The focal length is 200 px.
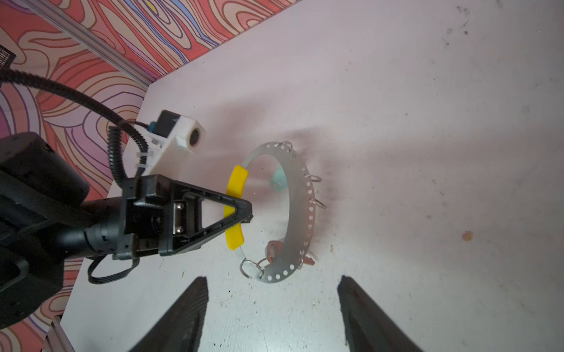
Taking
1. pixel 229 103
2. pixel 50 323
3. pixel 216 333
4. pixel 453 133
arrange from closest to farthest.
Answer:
pixel 453 133 < pixel 216 333 < pixel 229 103 < pixel 50 323

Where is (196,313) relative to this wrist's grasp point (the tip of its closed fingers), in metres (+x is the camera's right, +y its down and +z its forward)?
(-0.029, 0.002, -0.014)

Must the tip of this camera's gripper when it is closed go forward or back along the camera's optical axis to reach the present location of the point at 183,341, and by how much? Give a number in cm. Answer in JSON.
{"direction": "back", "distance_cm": 2.4}

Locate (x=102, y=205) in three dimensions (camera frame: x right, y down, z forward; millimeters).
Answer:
(-169, 28, 199)

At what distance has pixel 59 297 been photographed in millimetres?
540

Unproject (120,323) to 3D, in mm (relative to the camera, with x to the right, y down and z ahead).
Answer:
(-280, 261, 369)

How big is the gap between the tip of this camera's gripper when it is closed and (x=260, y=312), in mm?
170

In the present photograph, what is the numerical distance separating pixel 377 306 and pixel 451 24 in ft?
0.957

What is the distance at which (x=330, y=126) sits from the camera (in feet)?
0.842

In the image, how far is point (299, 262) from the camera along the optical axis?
0.188 m

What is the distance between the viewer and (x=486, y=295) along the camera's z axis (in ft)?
0.470

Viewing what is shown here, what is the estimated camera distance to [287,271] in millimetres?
189

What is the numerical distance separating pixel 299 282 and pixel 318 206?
0.268 ft

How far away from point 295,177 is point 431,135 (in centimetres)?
13.8

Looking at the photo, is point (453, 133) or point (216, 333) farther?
point (216, 333)

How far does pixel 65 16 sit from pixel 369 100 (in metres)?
0.833

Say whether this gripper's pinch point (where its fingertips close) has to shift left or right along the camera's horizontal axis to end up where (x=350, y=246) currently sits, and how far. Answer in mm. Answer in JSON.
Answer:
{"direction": "right", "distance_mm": 82}

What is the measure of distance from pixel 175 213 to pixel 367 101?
245 millimetres

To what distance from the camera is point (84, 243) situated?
188 mm

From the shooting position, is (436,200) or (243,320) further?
(243,320)

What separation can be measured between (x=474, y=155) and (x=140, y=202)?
0.957ft

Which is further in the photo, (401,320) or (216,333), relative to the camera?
(216,333)

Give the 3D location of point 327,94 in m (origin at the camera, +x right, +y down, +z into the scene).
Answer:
(0.080, -0.105, 0.275)

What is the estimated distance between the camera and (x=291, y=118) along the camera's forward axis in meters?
0.297

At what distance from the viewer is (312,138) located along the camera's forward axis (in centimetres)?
26.6

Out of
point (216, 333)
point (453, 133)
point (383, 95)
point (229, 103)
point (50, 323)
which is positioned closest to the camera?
point (453, 133)

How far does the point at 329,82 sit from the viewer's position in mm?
280
